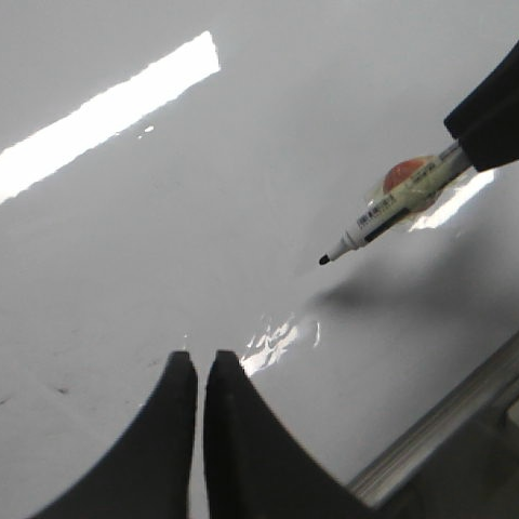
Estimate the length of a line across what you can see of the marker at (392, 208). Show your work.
Real span ~ 1.4 cm
Opposite edges: (383, 196), (401, 219)
Span in the image = sqrt((401 - 383)**2 + (219 - 196)**2) = 29 px
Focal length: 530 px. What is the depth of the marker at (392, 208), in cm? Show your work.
Depth = focal length * real span / span in the image = 530 * 1.4 / 29 = 25.6 cm
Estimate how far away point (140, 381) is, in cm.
29.0
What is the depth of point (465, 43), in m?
0.404
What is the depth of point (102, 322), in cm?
29.5
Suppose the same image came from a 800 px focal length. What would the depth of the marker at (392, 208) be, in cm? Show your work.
Depth = focal length * real span / span in the image = 800 * 1.4 / 29 = 38.6 cm
